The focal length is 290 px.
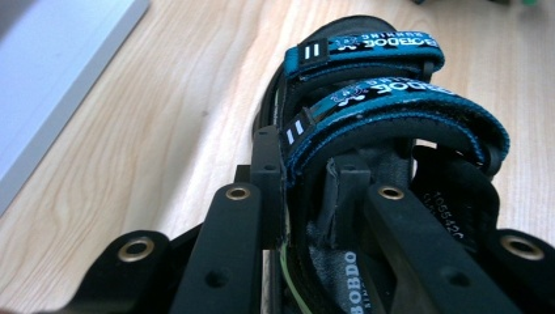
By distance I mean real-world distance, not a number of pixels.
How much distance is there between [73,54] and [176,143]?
87 millimetres

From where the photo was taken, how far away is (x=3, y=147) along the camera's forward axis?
15.0 centimetres

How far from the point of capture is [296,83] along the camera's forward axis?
10.7 cm

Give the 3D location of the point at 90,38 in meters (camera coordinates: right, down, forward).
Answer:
(-0.118, -0.075, 0.178)

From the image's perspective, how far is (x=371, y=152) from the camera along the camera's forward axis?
98 mm

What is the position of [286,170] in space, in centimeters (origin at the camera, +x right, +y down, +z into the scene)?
(0.3, 0.4, 9.0)

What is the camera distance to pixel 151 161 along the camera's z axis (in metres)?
0.160

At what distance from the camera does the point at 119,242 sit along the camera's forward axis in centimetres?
6.1

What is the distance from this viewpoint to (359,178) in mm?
81

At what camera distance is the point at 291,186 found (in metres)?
0.093

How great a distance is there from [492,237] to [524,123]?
0.533ft

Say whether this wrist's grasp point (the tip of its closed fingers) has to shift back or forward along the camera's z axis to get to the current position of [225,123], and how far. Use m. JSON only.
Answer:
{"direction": "forward", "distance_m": 0.063}

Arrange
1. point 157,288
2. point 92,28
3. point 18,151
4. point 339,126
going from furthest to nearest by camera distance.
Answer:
point 92,28, point 18,151, point 339,126, point 157,288

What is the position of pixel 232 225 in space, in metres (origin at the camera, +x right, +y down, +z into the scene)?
(-0.010, 0.015, 0.064)

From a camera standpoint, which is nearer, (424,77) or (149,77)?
(424,77)

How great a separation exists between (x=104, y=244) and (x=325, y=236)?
0.116 meters

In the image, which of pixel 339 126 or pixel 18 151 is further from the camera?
pixel 18 151

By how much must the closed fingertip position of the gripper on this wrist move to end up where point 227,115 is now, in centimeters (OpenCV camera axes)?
(-3.5, -2.1, 6.5)

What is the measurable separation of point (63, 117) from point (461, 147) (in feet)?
0.649

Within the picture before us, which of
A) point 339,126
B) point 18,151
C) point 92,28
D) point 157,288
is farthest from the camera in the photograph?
point 92,28

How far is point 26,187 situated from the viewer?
0.152 metres

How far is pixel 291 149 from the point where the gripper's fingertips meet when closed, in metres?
0.017

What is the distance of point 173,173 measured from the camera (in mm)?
158

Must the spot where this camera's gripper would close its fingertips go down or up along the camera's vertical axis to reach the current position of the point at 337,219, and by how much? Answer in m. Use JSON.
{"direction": "down", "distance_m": 0.023}

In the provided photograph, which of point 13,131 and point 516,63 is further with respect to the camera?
point 516,63

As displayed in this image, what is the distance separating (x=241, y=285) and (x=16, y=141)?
170 millimetres

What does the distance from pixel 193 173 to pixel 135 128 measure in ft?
0.152
